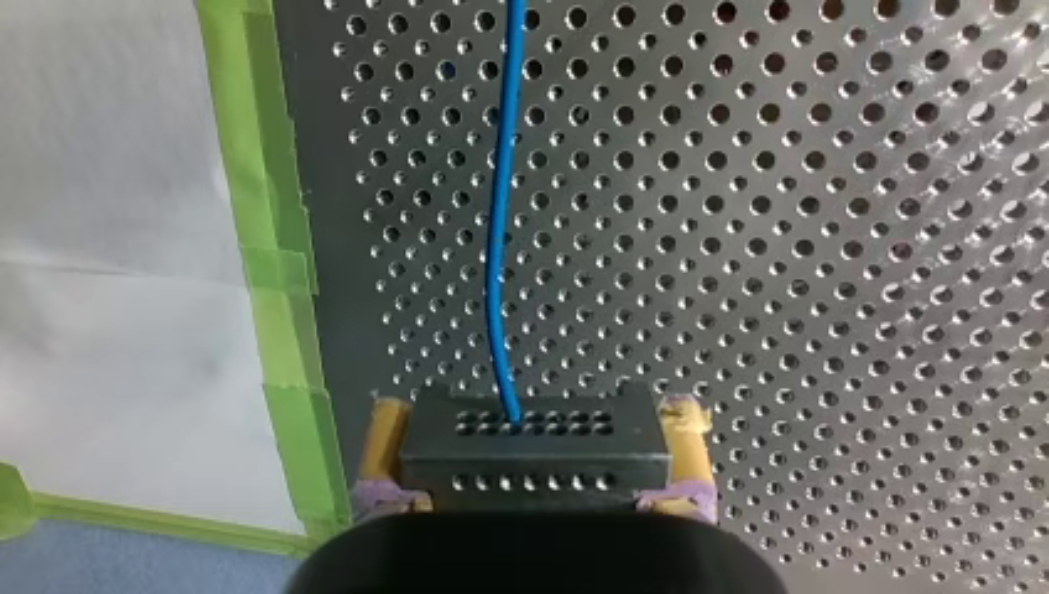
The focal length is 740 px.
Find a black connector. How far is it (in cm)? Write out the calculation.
Position in the image: (533, 459)
Opposite edges: (401, 453), (663, 443)
Apparent span = sqrt((663 - 401)^2 + (453 - 443)^2) = 262 px
Real span: about 3.9 cm
Depth = focal length * real span / apparent span = 740 * 3.9 / 262 = 11.0 cm
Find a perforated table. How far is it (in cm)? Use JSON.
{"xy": [802, 248], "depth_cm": 33.8}
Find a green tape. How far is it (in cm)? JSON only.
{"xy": [273, 248], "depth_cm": 40.1}
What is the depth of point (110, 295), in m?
0.452
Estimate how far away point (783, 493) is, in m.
0.403
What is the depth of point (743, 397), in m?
0.382
